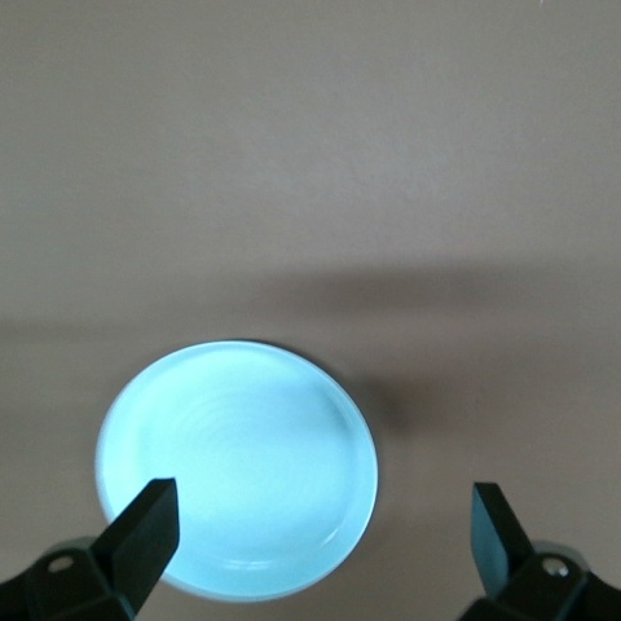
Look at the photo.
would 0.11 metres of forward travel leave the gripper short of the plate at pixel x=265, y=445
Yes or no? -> yes
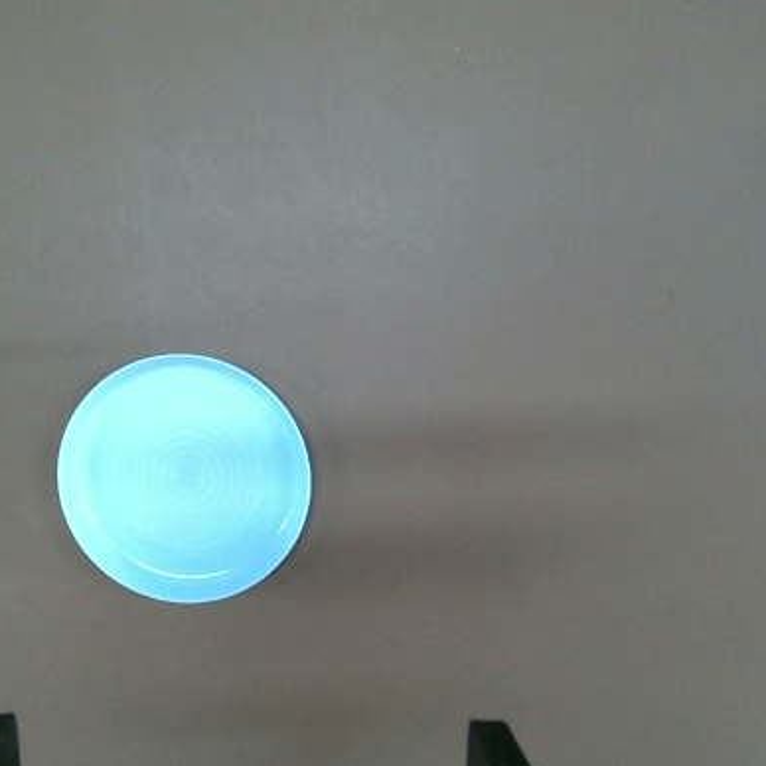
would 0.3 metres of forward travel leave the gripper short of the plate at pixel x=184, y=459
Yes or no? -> yes
